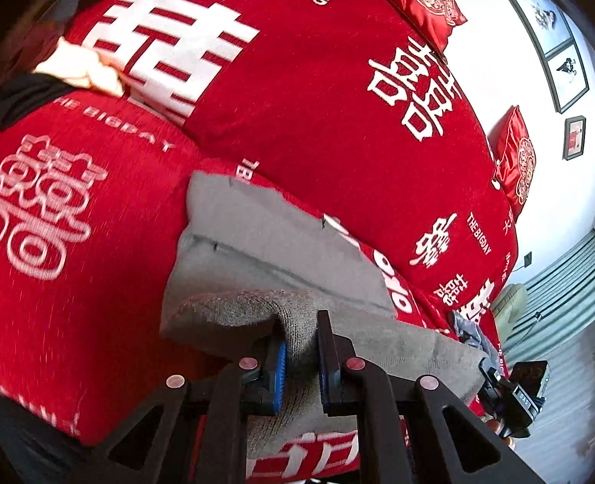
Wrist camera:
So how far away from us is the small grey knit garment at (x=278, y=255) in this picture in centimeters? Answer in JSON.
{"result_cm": 33.8}
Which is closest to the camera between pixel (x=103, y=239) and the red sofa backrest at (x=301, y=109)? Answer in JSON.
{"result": "pixel (x=103, y=239)"}
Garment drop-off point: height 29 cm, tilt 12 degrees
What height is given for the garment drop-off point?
The height given for the garment drop-off point is 29 cm.
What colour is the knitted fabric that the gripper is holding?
Grey.
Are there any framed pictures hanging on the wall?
Yes, there are.
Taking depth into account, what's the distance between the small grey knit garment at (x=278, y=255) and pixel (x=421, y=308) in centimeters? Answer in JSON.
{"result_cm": 65.2}
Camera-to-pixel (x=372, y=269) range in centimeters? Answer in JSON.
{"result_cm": 51.7}
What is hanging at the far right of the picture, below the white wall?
It looks like a pale blue-green curtain hanging in folds.
